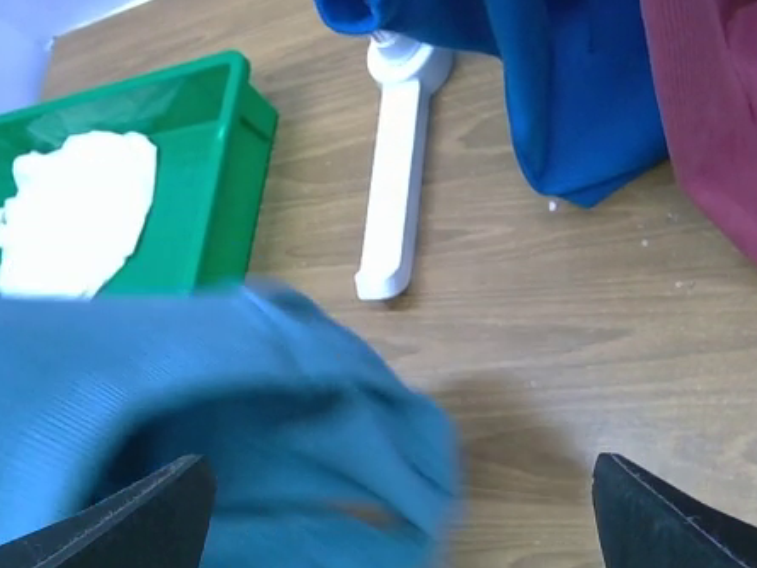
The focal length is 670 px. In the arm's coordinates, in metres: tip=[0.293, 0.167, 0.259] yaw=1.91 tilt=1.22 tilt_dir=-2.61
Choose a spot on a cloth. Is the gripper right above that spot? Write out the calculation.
Cloth: at (567, 33)
Where the gripper would land: (632, 540)
Gap right in the picture ≈ 0.007 m (measured in the arm's xy plane; from this camera angle, the point appears left of the landing spot)
Gap up in the picture ≈ 0.279 m
Picture right, in the arm's axes = (cos(yaw), sin(yaw)) = (cos(1.91), sin(1.91)) = (-0.333, 0.943)
Picture up, in the arm's axes = (-sin(yaw), cos(yaw)) = (-0.943, -0.333)
Move = gap right · picture right + gap up · picture up = 0.007 · (-0.333, 0.943) + 0.279 · (-0.943, -0.333) = (-0.265, -0.086) m
Target = tip + move = (0.293, 0.167) + (-0.265, -0.086) = (0.028, 0.081) m
Length of the move = √((-0.265)² + (-0.086)²) = 0.279 m
Lined up (within 0.02 m)? 0.279 ≥ 0.02, so no
